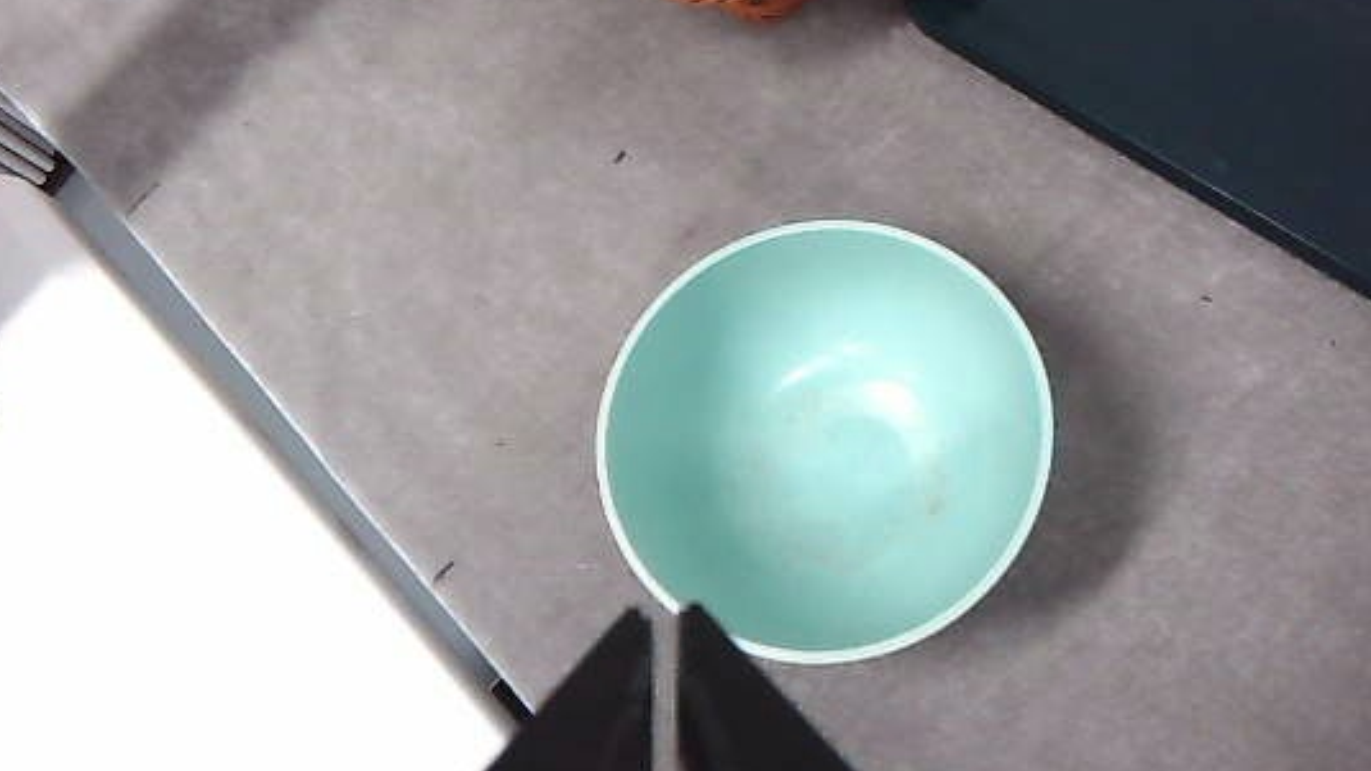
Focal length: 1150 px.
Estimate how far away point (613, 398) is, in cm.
32.0
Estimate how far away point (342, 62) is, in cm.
47.1
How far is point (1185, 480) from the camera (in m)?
0.320
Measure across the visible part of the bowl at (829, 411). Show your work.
Physical size ≈ 11.8 cm
Opposite edges: (631, 333), (1022, 542)
Size in pixels = √((1022 - 631)² + (542 - 333)²) = 443 px
